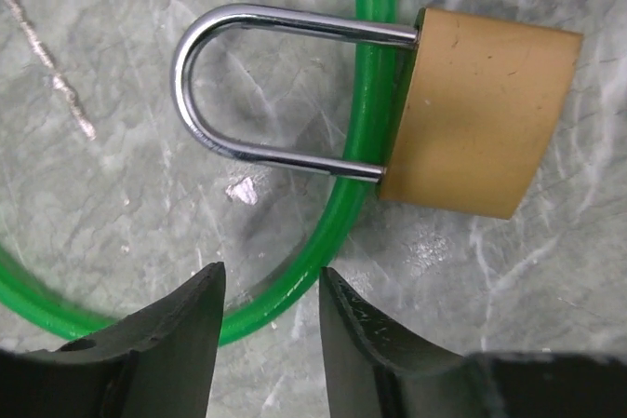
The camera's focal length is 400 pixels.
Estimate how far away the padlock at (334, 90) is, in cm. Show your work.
Physical size ≈ 11.3 cm
Opposite edges: (173, 63), (553, 128)
Size in the image = √((553 - 173)² + (128 - 63)²) = 386 px
Depth = focal length · physical size / size in the image = 400 · 11.3 / 386 = 11.7 cm
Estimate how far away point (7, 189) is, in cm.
17.9
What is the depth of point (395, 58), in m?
0.126
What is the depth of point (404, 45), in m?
0.116
